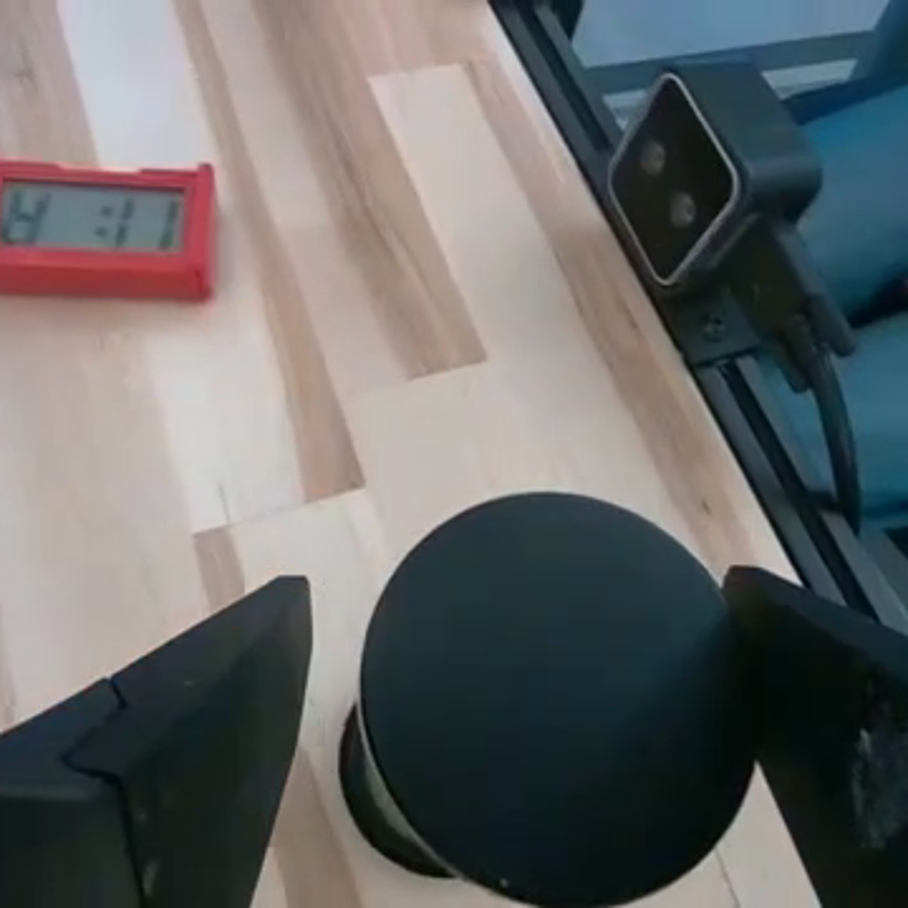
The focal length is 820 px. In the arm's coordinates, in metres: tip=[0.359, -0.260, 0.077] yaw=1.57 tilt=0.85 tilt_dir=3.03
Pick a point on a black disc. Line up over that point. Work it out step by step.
Black disc: pixel (553, 662)
Where the gripper would land: (527, 603)
Error right in the image ≈ 0.000 m
Error up in the image ≈ -0.011 m
Image right, in the arm's axes = (cos(yaw), sin(yaw)) = (cos(1.57), sin(1.57)) = (0.001, 1.000)
Image up, in the arm's axes = (-sin(yaw), cos(yaw)) = (-1.000, 0.001)
Move = error right × image right + error up × image up = 0.000 × (0.001, 1.000) + (-0.011) × (-1.000, 0.001) = (0.011, 0.000) m
New position = tip + move = (0.359, -0.260) + (0.011, 0.000) = (0.370, -0.260) m
Length of the move = √(0.011² + 0.000²) = 0.011 m
Lined up before the move (within 0.02 m)? 0.011 < 0.02, so yes
